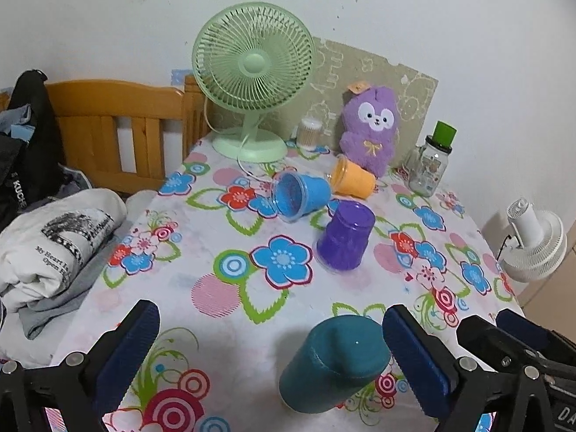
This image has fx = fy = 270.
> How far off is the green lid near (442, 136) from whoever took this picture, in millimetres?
about 503 mm
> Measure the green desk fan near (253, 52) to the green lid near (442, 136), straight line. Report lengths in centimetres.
about 45.1 cm
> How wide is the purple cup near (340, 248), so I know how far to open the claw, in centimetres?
about 6.0 cm
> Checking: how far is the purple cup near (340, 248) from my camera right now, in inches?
about 13.2 in
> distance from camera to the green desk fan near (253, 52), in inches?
about 15.0 in
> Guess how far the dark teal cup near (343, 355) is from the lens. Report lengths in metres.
about 0.154 m
